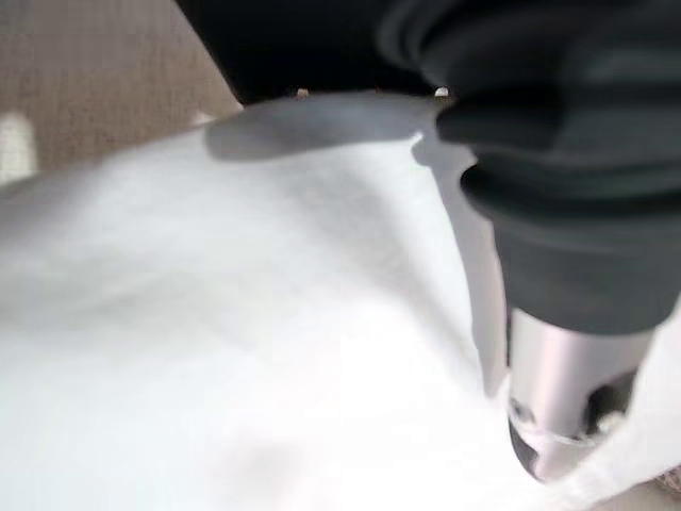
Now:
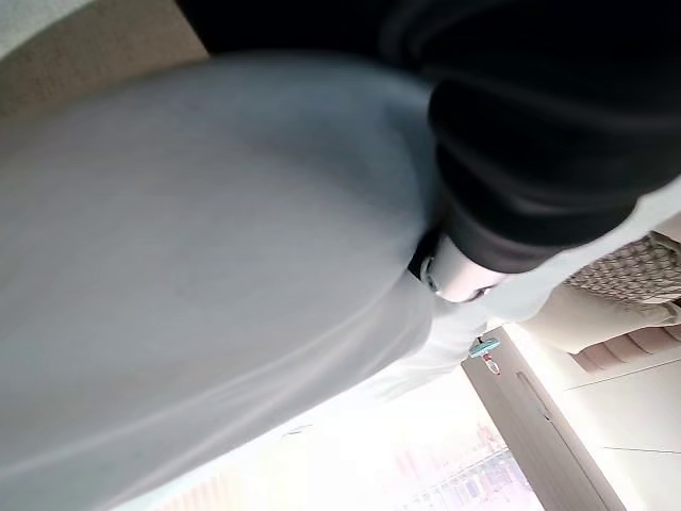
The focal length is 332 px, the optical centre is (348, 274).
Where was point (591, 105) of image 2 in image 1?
on the gripper
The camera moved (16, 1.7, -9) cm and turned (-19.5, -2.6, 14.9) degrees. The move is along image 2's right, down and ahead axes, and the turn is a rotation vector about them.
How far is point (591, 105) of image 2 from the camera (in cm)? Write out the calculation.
Same point in image 1: it moves with the camera, so can't triangulate
Depth ≈ 9.7 cm
